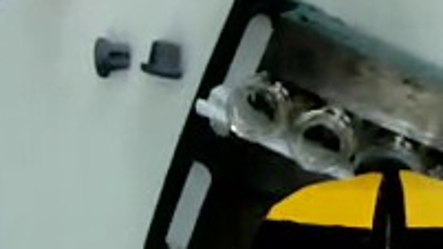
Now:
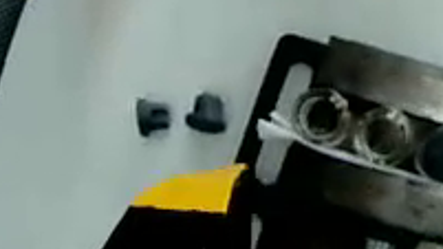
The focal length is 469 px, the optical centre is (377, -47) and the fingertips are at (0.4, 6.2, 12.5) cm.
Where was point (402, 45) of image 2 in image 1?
[379, 18]
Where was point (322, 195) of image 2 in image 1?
[249, 180]
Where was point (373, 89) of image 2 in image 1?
[322, 82]
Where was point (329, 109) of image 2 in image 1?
[270, 100]
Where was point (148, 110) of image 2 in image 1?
[107, 51]
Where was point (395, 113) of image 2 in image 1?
[339, 115]
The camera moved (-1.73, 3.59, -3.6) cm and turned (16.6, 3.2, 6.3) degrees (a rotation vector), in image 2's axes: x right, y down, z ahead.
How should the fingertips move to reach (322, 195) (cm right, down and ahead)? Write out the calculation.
In image 1: (249, 180)
Lens distortion: noticeable, but triangulation still works here
Corrected for the turn = (249, 180) rotated by (-16.6, -3.2, -6.3) degrees = (228, 407)
Shift in y = 407 − 195 = 212 px
Pixels from centre = 407 − (-47) = 454 px
Depth = (focal length × move down − pixels from centre × move ahead) / shift = (469 × 3.59 − 454 × (-3.6)) / 212 = (1683.71 − (-1634.4)) / 212 = 3318.11 / 212 = 15.7 cm
Right of the camera ≈ -2.0 cm
Down from the camera ≈ 9.0 cm
Offset = (right, down, depth) − fingertips = (-2.0, 9.0, 15.7) − (0.4, 6.2, 12.5) = (-2.4, 2.8, 3.2) cm
Between the fingers? no
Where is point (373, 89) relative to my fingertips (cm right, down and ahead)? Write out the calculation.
In image 1: (322, 82)
Lens distortion: small
Corrected for the turn = (322, 82) rotated by (-16.6, -3.2, -6.3) degrees = (310, 255)
Shift in y = 255 − 89 = 166 px
Pixels from centre = 255 − (-47) = 302 px
Depth = (focal length × move down − pixels from centre × move ahead) / shift = (469 × 3.59 − 302 × (-3.6)) / 166 = (1683.71 − (-1087.2)) / 166 = 2770.91 / 166 = 16.7 cm
Right of the camera ≈ -0.2 cm
Down from the camera ≈ 5.0 cm
Offset = (right, down, depth) − fingertips = (-0.2, 5.0, 16.7) − (0.4, 6.2, 12.5) = (-0.6, -1.2, 4.2) cm
Between the fingers? no
